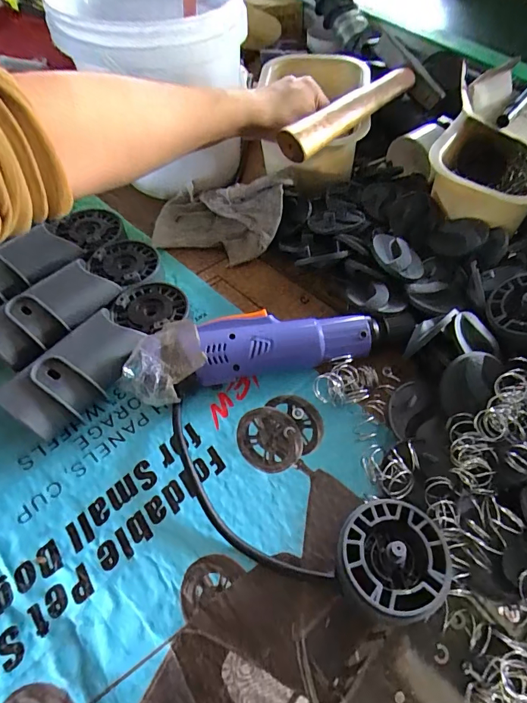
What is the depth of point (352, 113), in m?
0.42
